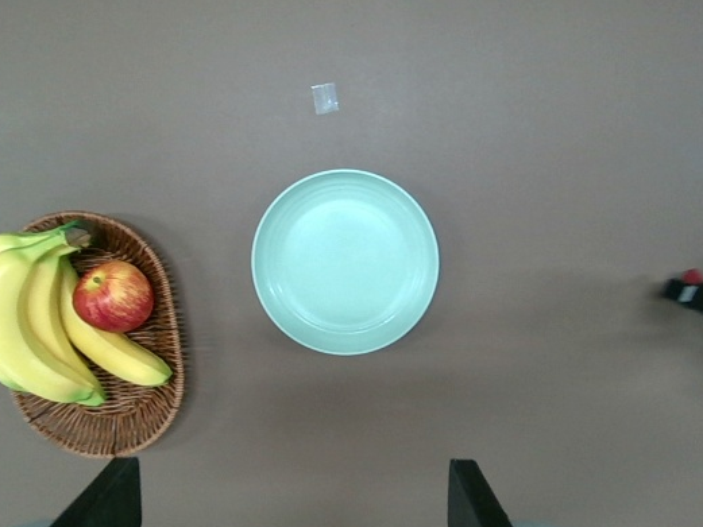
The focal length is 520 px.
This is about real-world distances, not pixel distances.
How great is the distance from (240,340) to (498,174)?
33.6 cm

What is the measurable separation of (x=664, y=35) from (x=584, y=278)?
0.844 ft

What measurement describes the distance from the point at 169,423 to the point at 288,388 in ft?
0.447

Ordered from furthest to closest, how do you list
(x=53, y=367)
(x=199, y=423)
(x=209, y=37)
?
(x=199, y=423) → (x=209, y=37) → (x=53, y=367)

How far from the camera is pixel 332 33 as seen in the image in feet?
1.797

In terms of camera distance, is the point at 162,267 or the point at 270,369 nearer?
the point at 162,267

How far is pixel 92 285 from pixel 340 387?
11.31 inches

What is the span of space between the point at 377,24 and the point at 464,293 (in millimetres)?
298

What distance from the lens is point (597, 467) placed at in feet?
1.964

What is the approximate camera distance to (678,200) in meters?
0.562

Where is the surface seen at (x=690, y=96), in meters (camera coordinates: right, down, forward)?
(0.347, -0.171, 0.549)

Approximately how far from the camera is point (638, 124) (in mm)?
553

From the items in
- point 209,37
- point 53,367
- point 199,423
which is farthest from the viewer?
point 199,423

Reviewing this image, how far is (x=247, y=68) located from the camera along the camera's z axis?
0.553 meters

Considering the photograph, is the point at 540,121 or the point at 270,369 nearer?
the point at 540,121

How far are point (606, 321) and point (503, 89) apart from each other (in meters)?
0.273

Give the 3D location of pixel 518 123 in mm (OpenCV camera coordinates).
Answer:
(175, -147, 555)

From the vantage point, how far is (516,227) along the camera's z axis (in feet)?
1.864

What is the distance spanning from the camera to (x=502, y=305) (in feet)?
1.898

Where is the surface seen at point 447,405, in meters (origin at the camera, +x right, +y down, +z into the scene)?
(0.108, 0.160, 0.593)

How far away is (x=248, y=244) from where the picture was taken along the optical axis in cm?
57.6

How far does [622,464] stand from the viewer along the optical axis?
598mm

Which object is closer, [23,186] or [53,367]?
[53,367]
